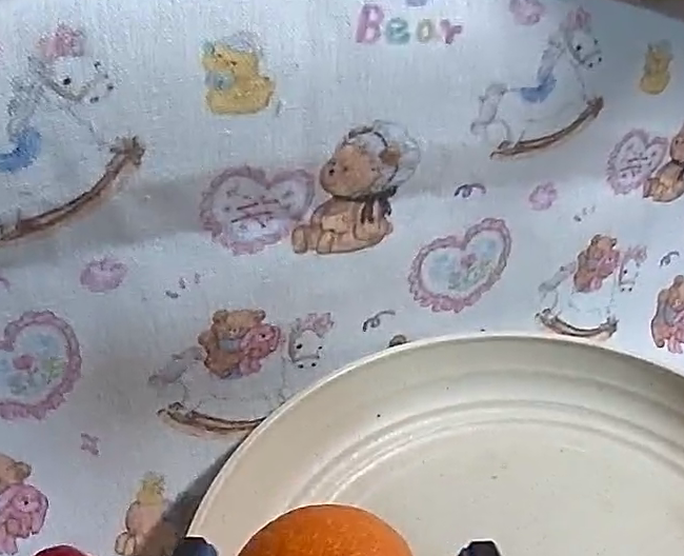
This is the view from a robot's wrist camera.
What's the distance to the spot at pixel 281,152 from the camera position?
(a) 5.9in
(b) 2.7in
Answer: (a)
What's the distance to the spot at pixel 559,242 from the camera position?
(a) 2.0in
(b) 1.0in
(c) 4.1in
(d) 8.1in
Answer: (d)
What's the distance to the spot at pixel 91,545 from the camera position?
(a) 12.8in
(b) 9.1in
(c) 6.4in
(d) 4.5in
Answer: (c)
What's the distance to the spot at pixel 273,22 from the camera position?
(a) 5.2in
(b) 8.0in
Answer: (a)
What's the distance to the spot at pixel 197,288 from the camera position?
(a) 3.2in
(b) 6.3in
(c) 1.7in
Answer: (b)
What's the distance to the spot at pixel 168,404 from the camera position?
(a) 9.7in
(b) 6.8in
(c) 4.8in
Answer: (b)
